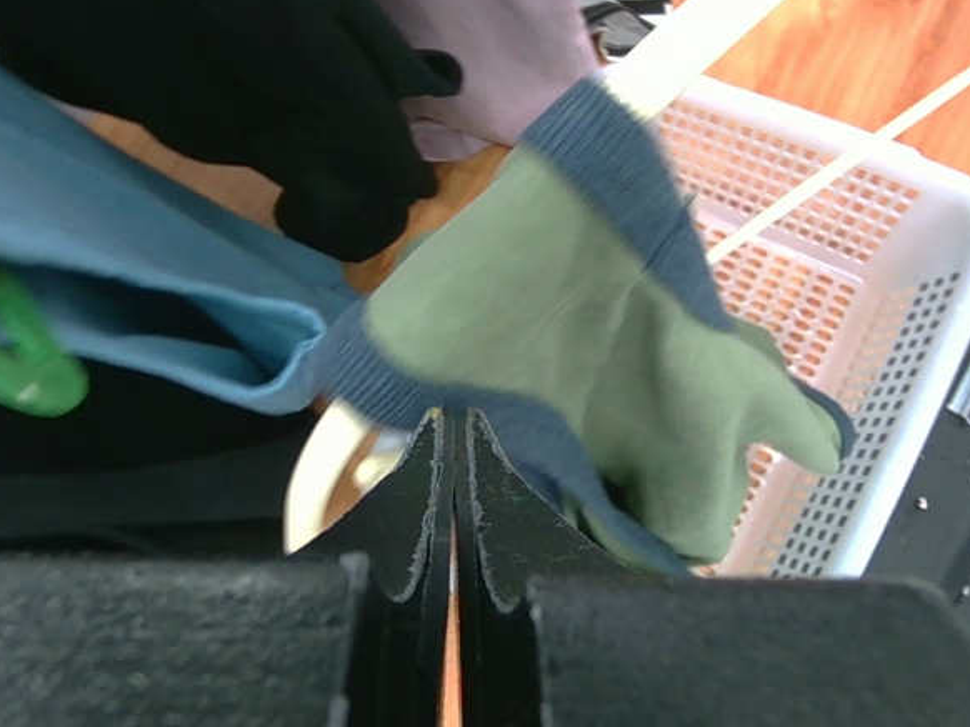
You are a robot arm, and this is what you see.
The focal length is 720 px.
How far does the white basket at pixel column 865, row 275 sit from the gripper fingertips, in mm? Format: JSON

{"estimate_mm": 449}

